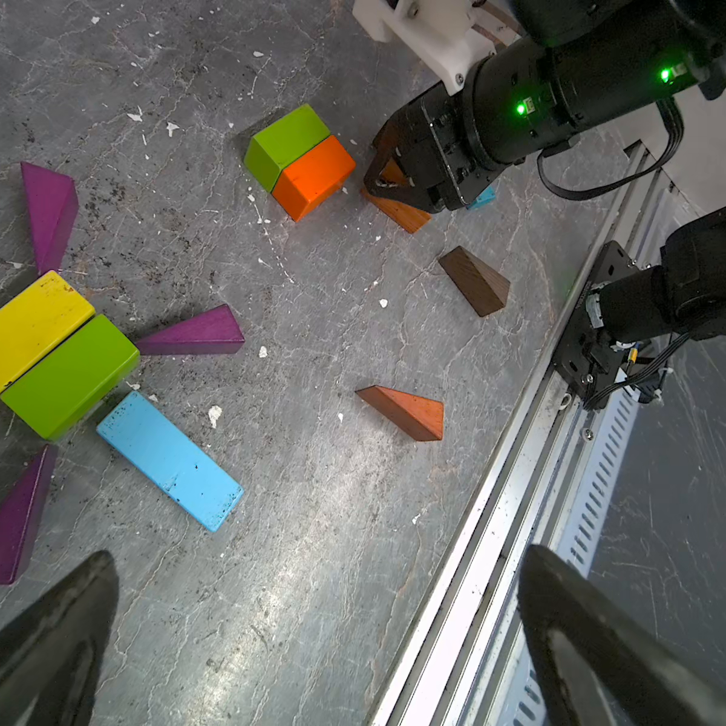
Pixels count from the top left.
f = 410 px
Can you see a yellow brick? (yes/no)
Answer:
Yes.
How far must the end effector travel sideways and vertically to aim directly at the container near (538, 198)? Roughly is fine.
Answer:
I can't find the container in this picture.
Could you estimate how far the light-blue bar near (170, 458) is from the fingertips of the gripper? Roughly is fine.
Answer:
About 159 mm straight-line.
